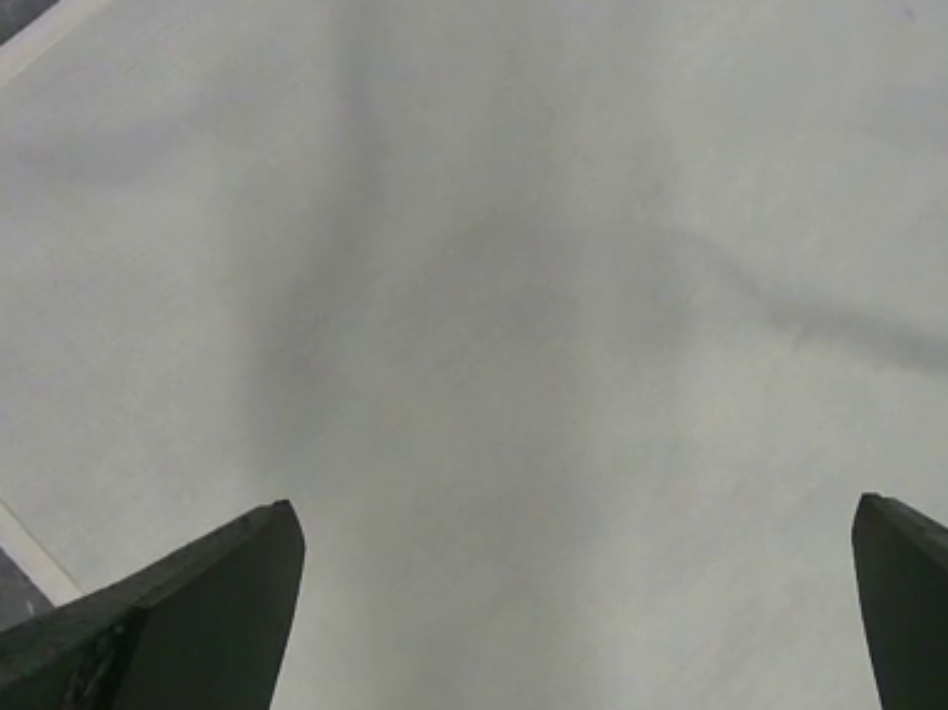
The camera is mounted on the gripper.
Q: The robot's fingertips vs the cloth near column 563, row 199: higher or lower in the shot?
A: lower
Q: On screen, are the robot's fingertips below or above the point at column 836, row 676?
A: above
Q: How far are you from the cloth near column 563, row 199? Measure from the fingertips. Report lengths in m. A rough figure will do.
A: 0.23 metres
